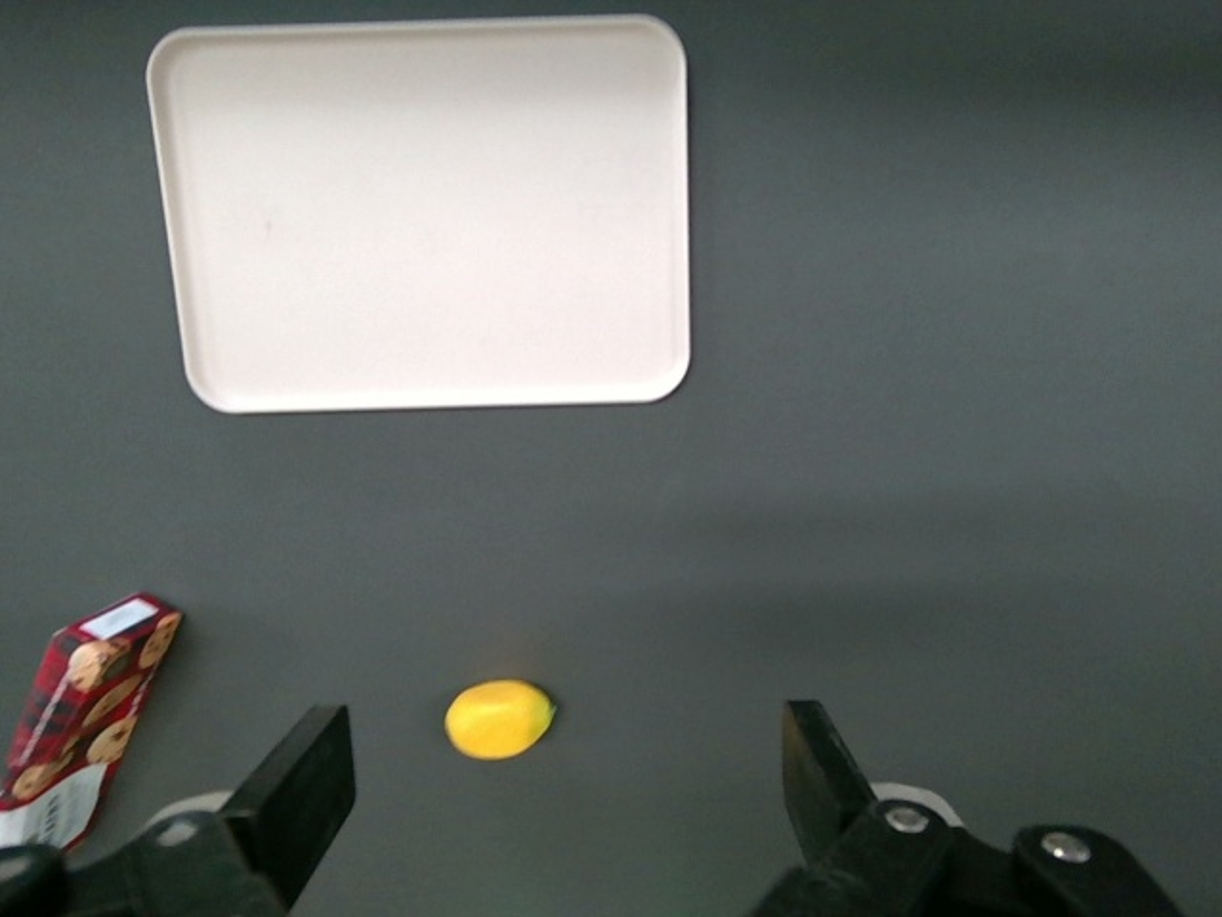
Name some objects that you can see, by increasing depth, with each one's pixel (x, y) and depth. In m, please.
white rectangular tray: [495, 211]; 0.543 m
red cookie box: [73, 732]; 0.554 m
yellow lemon: [487, 721]; 0.575 m

